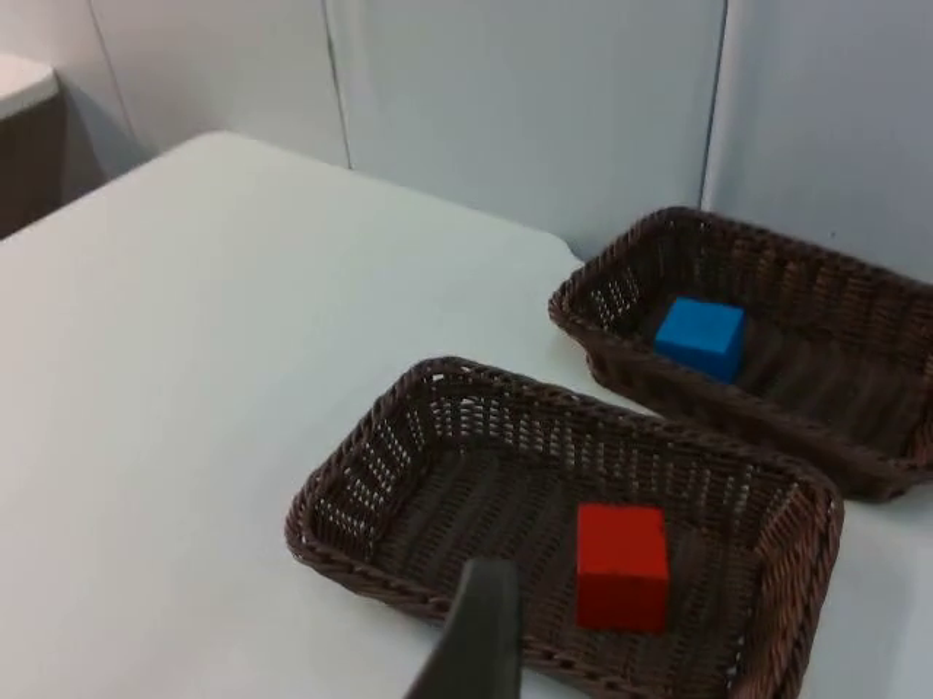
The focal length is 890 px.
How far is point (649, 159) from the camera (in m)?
0.74
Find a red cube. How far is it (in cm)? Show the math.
Location: (623, 564)
Opposite edges: (623, 506), (623, 631)
Size in the image = 631 − 506 = 125 px
Actual size ≈ 7.0 cm
Distance from the camera = focal length × actual size / size in the image = 890 × 7.0 / 125 = 49.8 cm
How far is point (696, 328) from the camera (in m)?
0.63
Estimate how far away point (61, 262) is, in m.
0.86
